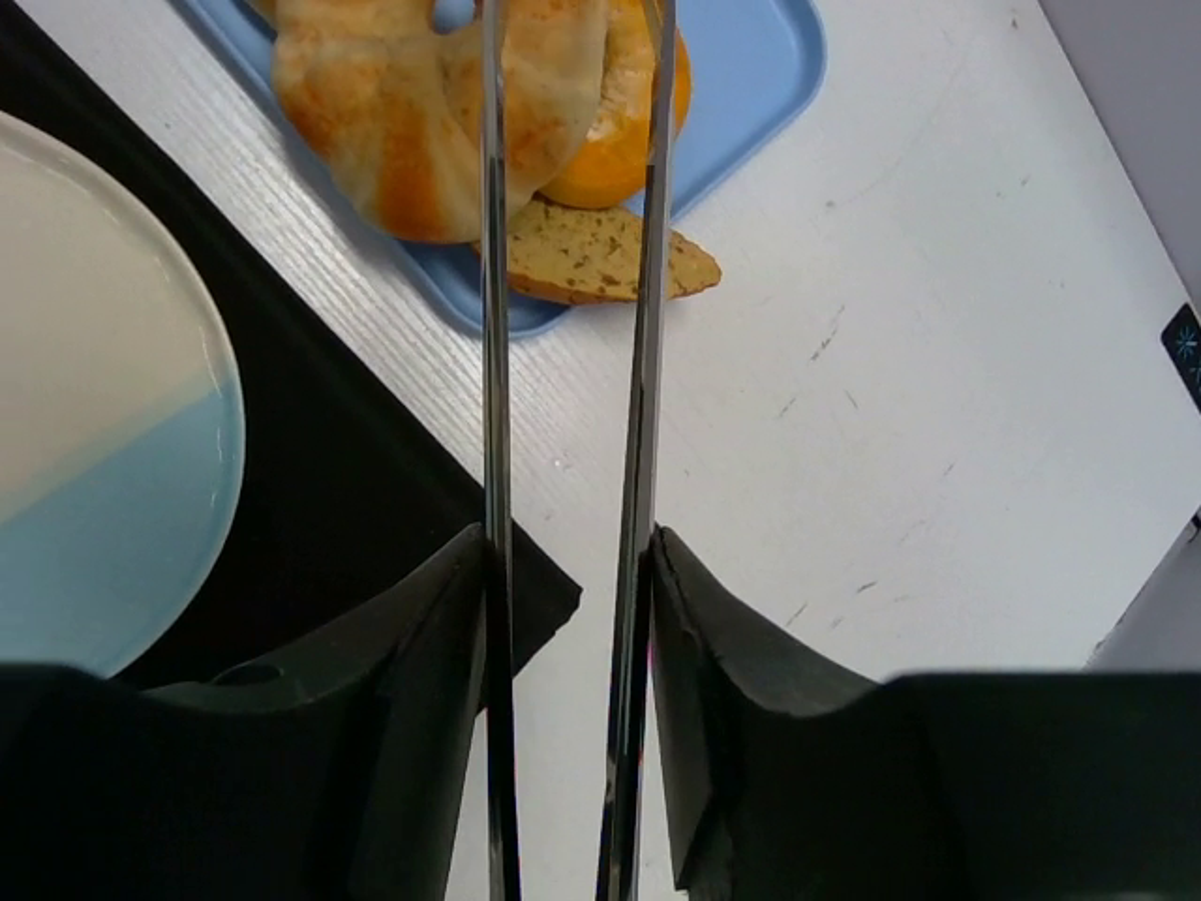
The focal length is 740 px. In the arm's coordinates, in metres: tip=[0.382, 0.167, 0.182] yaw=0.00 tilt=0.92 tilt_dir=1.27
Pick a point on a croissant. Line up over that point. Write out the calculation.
Croissant: pixel (381, 92)
Going straight down, the gripper lands at: (447, 493)
Gap right in the picture ≈ -0.030 m
Gap up in the picture ≈ 0.126 m
Picture right, in the arm's axes = (cos(yaw), sin(yaw)) = (cos(0.00), sin(0.00)) = (1.000, 0.000)
Picture up, in the arm's axes = (-sin(yaw), cos(yaw)) = (0.000, 1.000)
Move = gap right × picture right + gap up × picture up = -0.030 × (1.000, 0.000) + 0.126 × (0.000, 1.000) = (-0.030, 0.126) m
Target = tip + move = (0.382, 0.167) + (-0.030, 0.126) = (0.352, 0.293) m
Length of the move = √((-0.030)² + 0.126²) = 0.130 m
Lined up already (within 0.02 m)? 0.130 ≥ 0.02, so no
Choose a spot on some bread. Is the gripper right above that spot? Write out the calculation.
Bread: pixel (573, 258)
Going straight down, the gripper lands at: (447, 493)
Gap right in the picture ≈ 0.043 m
Gap up in the picture ≈ 0.090 m
Picture right, in the arm's axes = (cos(yaw), sin(yaw)) = (cos(0.00), sin(0.00)) = (1.000, 0.000)
Picture up, in the arm's axes = (-sin(yaw), cos(yaw)) = (0.000, 1.000)
Move = gap right × picture right + gap up × picture up = 0.043 × (1.000, 0.000) + 0.090 × (0.000, 1.000) = (0.043, 0.090) m
Target = tip + move = (0.382, 0.167) + (0.043, 0.090) = (0.425, 0.257) m
Length of the move = √(0.043² + 0.090²) = 0.100 m
Lined up (within 0.02 m)? 0.100 ≥ 0.02, so no
